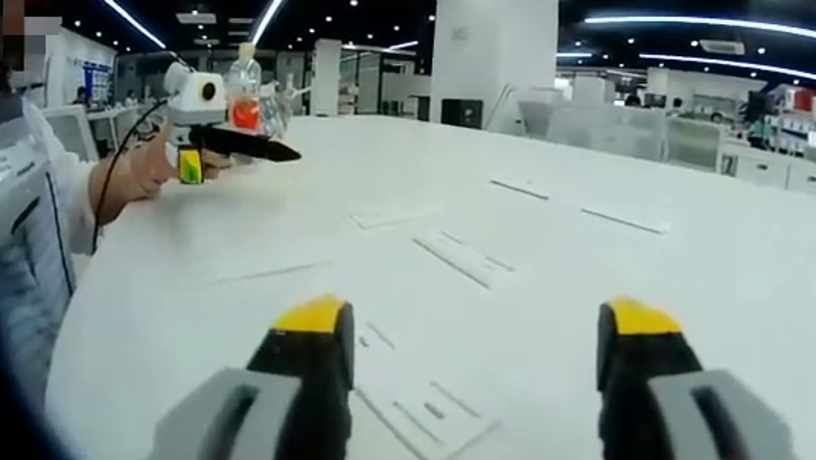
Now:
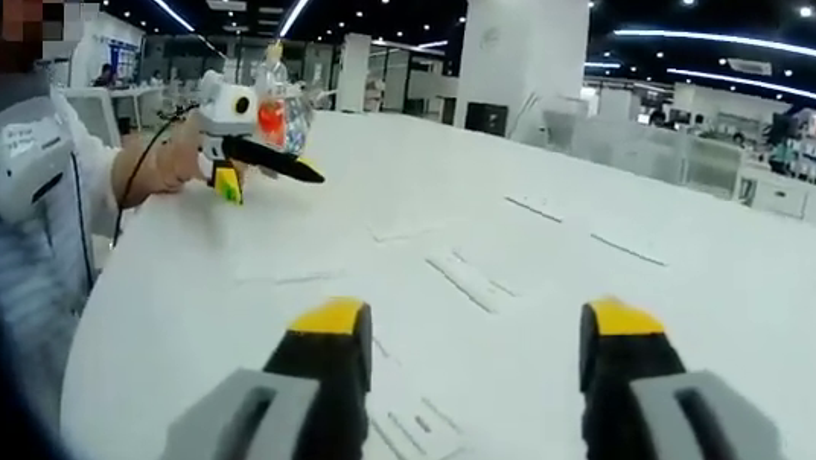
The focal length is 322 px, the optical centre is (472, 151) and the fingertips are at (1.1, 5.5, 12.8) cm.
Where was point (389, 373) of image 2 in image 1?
[388, 359]
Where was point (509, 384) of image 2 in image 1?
[519, 359]
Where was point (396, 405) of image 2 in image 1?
[400, 393]
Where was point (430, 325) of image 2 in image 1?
[426, 305]
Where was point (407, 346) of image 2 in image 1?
[404, 329]
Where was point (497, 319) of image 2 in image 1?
[496, 294]
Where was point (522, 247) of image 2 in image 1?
[513, 224]
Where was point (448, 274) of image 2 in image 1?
[440, 254]
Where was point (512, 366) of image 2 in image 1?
[519, 340]
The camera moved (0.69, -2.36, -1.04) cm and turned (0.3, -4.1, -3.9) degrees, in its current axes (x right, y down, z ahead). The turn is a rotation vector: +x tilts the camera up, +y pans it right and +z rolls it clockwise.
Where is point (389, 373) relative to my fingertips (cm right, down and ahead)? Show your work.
In image 1: (388, 359)
Lens distortion: too large to triangulate
Depth by eye ≈ 15.7 cm
Right of the camera ≈ -5.0 cm
Down from the camera ≈ 13.5 cm
Offset = (right, down, depth) - fingertips = (-5.0, 13.5, 15.7) - (1.1, 5.5, 12.8) = (-6.1, 8.0, 2.9) cm
Between the fingers? no
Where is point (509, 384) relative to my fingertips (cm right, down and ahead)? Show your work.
In image 1: (519, 359)
Lens distortion: too large to triangulate
Depth by eye ≈ 16.1 cm
Right of the camera ≈ 2.3 cm
Down from the camera ≈ 14.5 cm
Offset = (right, down, depth) - fingertips = (2.3, 14.5, 16.1) - (1.1, 5.5, 12.8) = (1.2, 9.0, 3.3) cm
Between the fingers? no
